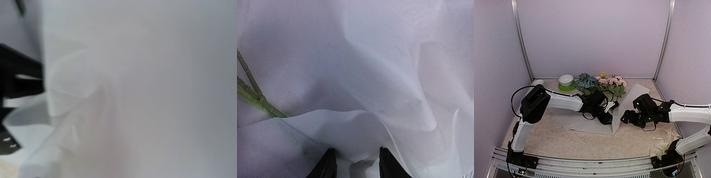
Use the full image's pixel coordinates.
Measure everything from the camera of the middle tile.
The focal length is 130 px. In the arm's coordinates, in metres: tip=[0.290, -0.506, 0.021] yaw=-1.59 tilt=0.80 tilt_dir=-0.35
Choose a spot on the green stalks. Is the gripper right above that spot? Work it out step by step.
Green stalks: at (255, 98)
Where the gripper would land: (355, 152)
Gap right in the image: about -0.087 m
Gap up in the image: about 0.040 m
Image right, in the arm's axes = (cos(yaw), sin(yaw)) = (cos(-1.59), sin(-1.59)) = (-0.019, -1.000)
Image up, in the arm's axes = (-sin(yaw), cos(yaw)) = (1.000, -0.019)
Move = gap right * image right + gap up * image up = -0.087 * (-0.019, -1.000) + 0.040 * (1.000, -0.019) = (0.042, 0.086) m
Target = tip + move = (0.290, -0.506) + (0.042, 0.086) = (0.332, -0.420) m
Length of the move = sqrt(0.042^2 + 0.086^2) = 0.096 m
Lined up (within 0.02 m)? 0.096 >= 0.02, so no
